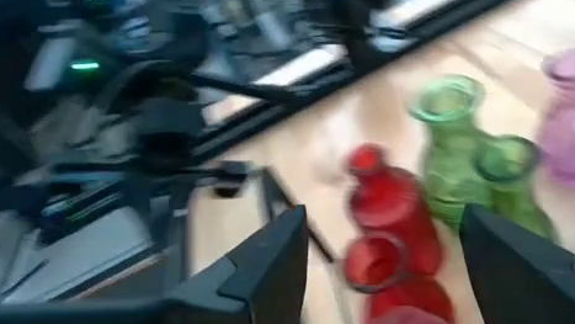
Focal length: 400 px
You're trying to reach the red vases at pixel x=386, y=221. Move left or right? right
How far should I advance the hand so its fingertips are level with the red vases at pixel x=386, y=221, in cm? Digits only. 15.9
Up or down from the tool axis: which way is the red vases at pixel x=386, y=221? down
